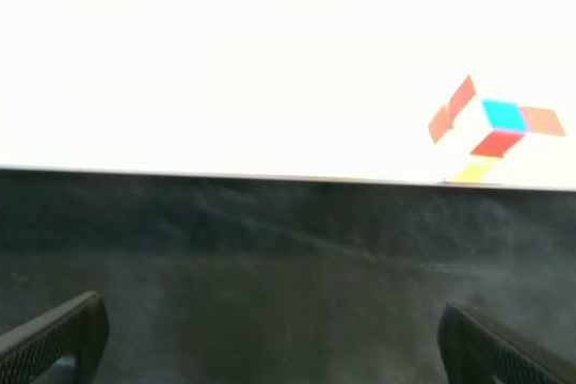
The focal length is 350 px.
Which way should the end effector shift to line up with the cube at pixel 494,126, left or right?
right

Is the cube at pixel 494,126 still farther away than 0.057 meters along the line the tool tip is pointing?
yes

